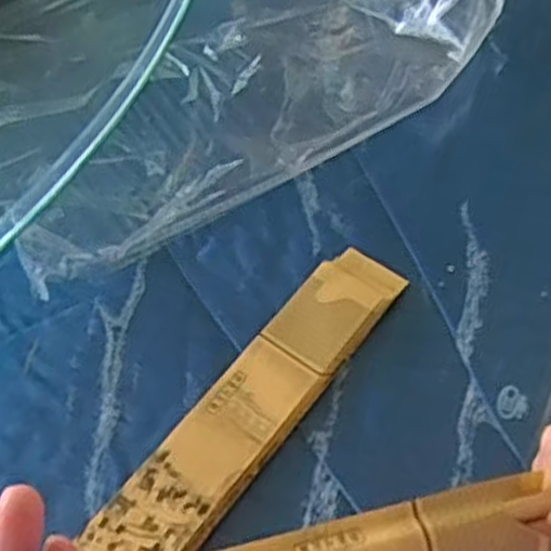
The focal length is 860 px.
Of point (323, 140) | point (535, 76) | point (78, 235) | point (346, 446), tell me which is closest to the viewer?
point (346, 446)

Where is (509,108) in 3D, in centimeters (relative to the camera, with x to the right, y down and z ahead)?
(12.3, -8.8, 45.0)

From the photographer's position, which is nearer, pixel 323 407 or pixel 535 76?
pixel 323 407

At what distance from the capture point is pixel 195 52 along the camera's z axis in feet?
1.463

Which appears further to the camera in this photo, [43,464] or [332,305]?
[332,305]

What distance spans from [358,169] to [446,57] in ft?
0.265

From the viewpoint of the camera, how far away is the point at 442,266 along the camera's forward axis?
1.257ft

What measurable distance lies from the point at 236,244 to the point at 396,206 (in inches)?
3.08

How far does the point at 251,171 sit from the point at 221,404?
0.124m

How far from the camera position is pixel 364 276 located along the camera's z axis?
371 mm

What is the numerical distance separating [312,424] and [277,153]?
13.9cm

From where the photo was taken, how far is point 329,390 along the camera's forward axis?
34.6 cm

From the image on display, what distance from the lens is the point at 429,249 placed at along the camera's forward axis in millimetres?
388

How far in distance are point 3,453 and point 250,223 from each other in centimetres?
14.3

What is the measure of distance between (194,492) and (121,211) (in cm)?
13.9

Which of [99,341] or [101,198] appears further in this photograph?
[101,198]

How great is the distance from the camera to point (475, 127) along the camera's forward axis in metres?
0.441

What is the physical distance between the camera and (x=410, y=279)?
0.381 meters

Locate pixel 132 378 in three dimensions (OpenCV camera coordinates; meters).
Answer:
(-0.057, 0.041, 0.346)

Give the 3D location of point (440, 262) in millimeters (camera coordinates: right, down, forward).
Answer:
(73, -6, 385)

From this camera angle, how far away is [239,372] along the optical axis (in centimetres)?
34.0

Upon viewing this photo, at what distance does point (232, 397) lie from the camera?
0.334 meters

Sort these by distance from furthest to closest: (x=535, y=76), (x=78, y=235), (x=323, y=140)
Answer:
(x=535, y=76), (x=323, y=140), (x=78, y=235)
